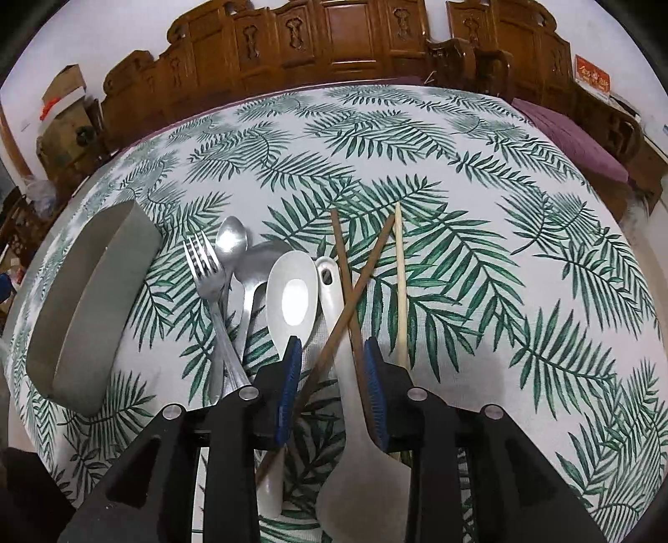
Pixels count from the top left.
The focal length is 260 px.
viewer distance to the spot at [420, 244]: 18 cm.
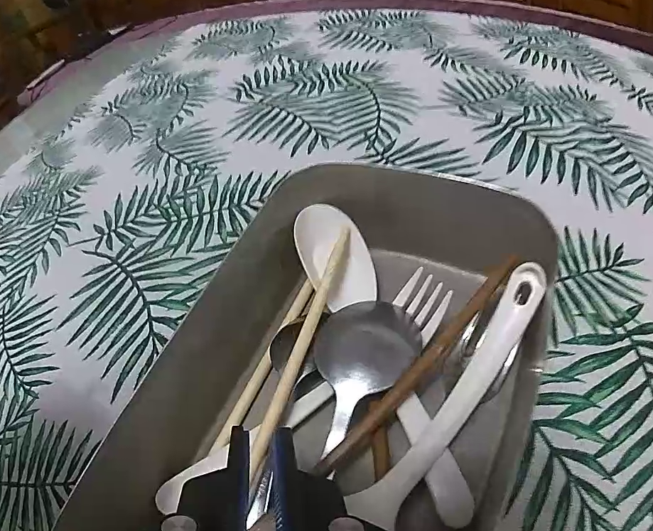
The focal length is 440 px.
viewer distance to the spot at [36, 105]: 65 cm.
